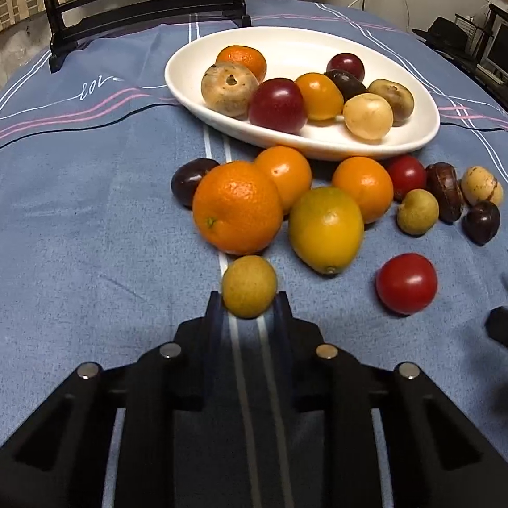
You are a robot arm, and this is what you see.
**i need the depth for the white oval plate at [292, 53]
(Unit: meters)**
0.276 m

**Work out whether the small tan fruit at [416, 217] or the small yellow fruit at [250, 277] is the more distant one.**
The small tan fruit

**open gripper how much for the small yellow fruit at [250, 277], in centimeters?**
2.4 cm

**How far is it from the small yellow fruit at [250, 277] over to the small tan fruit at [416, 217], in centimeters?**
10.5 cm

